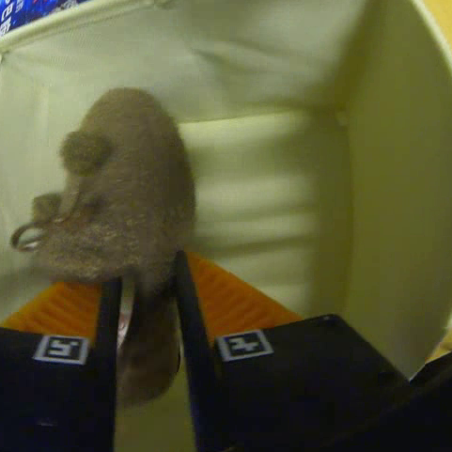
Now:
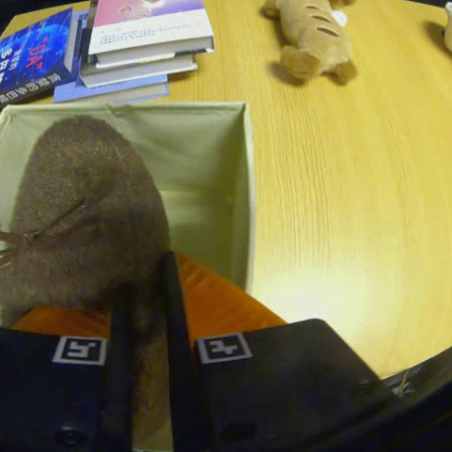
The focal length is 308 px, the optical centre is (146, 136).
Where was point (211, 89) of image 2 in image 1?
out of view
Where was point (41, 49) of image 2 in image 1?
out of view
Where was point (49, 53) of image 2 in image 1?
out of view
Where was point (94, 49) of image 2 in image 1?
out of view
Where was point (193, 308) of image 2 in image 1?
on the gripper
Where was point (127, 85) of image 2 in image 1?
out of view
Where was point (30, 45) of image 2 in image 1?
out of view
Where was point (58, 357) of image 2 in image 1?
on the gripper
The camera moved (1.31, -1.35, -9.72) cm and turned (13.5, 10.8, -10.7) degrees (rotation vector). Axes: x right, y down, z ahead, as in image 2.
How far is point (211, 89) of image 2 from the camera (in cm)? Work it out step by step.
In image 1: out of view, so can't triangulate
Depth: about 42.4 cm
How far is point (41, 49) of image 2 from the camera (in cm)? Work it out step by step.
In image 1: out of view, so can't triangulate
Depth: about 44.5 cm
